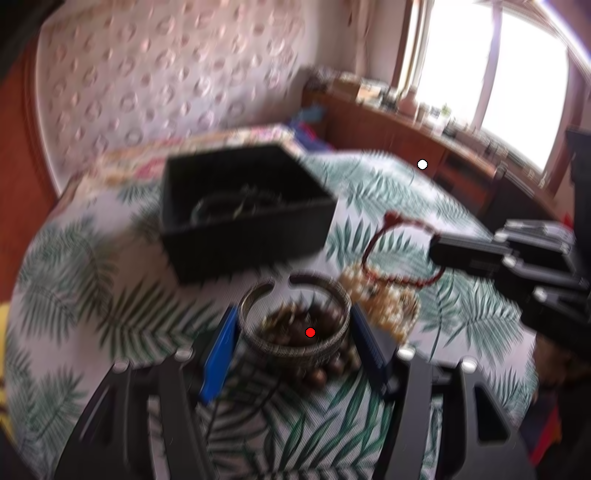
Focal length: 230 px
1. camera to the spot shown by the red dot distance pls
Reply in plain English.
That's 4.8 inches.
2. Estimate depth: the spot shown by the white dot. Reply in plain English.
Roughly 44.8 inches.
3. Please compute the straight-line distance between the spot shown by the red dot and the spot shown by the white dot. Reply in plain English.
Roughly 54.6 inches.
